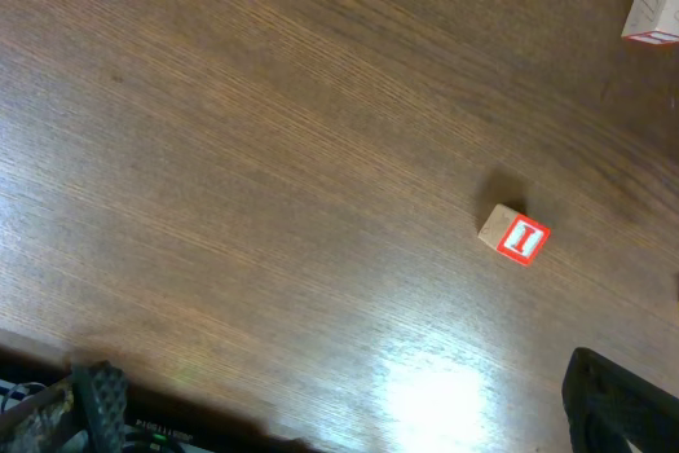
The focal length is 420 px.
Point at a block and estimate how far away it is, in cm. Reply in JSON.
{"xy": [514, 233], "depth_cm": 29.3}
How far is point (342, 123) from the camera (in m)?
0.287
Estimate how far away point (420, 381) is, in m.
0.361
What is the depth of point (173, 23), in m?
0.259
